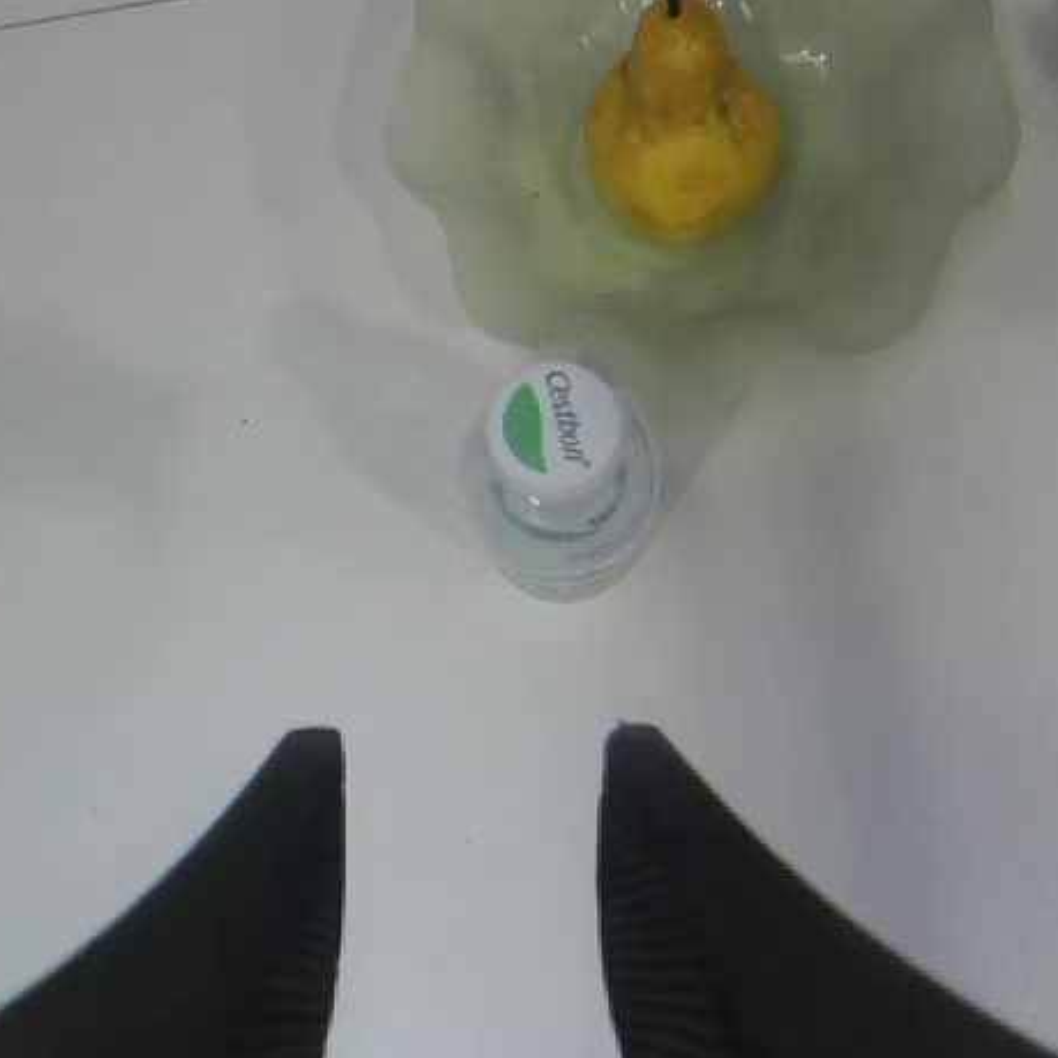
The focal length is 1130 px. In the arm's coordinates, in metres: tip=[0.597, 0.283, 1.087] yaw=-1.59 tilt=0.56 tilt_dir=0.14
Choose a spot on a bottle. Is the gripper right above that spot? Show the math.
Bottle: pixel (563, 473)
Where the gripper would land: (537, 743)
Gap right in the picture ≈ 0.011 m
Gap up in the picture ≈ 0.065 m
Picture right, in the arm's axes = (cos(yaw), sin(yaw)) = (cos(-1.59), sin(-1.59)) = (-0.019, -1.000)
Picture up, in the arm's axes = (-sin(yaw), cos(yaw)) = (1.000, -0.019)
Move = gap right × picture right + gap up × picture up = 0.011 × (-0.019, -1.000) + 0.065 × (1.000, -0.019) = (0.065, -0.012) m
Goal = tip + move = (0.597, 0.283) + (0.065, -0.012) = (0.662, 0.271) m
Distance to move = √(0.065² + (-0.012)²) = 0.066 m
Lined up (within 0.02 m)? 0.066 ≥ 0.02, so no
